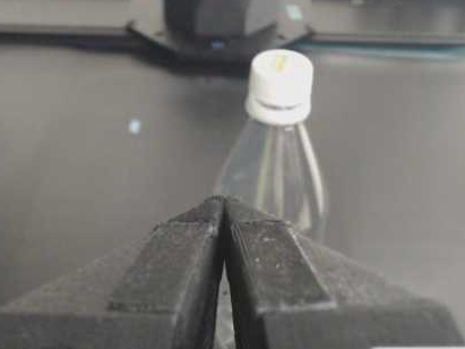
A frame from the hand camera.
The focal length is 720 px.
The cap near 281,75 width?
2.9 cm
